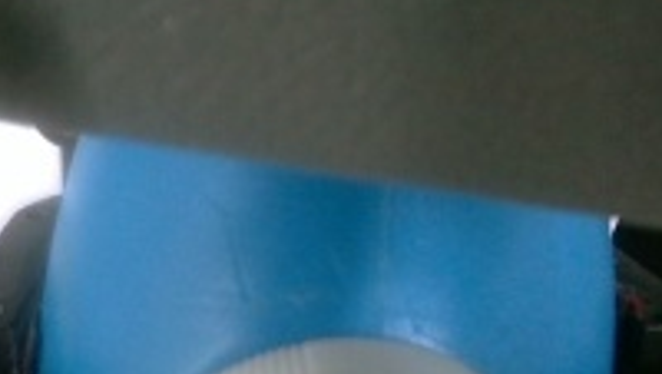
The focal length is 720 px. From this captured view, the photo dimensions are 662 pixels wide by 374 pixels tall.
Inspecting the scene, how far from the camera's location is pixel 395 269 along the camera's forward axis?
0.068 metres

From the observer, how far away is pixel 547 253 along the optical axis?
0.249 feet

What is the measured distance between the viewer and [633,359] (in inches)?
3.17

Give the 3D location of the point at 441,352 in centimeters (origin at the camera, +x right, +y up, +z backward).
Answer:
(1.0, -1.5, -6.7)

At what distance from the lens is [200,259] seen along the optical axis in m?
0.066

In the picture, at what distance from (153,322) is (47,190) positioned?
0.291 m

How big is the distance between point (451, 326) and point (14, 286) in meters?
0.046

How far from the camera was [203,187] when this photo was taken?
2.73 inches

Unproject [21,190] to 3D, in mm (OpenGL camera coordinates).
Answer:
(-150, -2, -328)

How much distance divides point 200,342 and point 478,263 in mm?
27

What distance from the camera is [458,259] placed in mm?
71

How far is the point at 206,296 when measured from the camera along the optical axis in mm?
65

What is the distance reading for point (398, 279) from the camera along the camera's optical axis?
67 mm

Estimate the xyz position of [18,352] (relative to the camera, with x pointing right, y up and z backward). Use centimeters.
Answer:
(-3.2, -1.7, -6.9)

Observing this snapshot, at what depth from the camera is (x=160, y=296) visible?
0.217 feet
